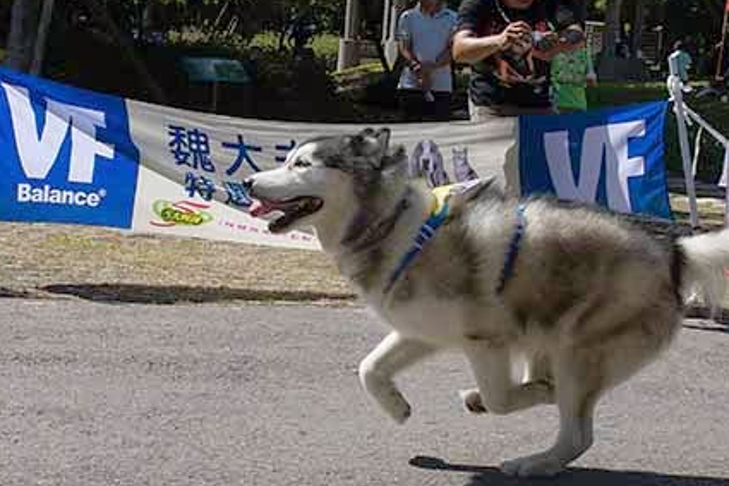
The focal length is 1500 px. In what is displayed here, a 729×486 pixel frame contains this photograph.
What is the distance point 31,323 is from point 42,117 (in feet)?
6.43

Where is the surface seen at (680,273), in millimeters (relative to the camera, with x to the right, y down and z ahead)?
(1291, 128, 6055)

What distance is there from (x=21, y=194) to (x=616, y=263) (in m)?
5.64

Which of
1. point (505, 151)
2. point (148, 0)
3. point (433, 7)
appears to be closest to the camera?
point (505, 151)

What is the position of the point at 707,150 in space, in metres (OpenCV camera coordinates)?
(5.01, -1.35, 21.55)

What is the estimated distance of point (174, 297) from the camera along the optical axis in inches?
403

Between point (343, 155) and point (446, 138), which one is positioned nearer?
point (343, 155)

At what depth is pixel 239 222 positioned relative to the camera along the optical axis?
10.6 m

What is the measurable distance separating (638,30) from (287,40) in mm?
10845

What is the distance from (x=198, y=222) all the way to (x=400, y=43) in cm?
434

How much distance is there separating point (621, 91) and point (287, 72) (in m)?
7.17

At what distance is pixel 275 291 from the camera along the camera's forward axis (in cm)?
1061

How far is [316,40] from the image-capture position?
4999 centimetres

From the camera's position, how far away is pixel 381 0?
54068mm

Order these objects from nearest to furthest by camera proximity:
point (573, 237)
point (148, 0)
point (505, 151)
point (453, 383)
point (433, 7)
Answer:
1. point (573, 237)
2. point (453, 383)
3. point (505, 151)
4. point (433, 7)
5. point (148, 0)

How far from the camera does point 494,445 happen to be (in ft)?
21.6

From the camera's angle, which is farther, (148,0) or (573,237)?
(148,0)

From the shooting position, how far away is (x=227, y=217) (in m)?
10.6

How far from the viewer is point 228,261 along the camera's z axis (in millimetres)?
11662

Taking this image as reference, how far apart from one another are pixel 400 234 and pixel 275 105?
18.2 m

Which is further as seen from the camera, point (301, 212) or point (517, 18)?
point (517, 18)

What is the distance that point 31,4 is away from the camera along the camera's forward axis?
19.7 metres

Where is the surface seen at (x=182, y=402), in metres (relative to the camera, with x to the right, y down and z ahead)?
(-0.84, 0.74, 7.17)
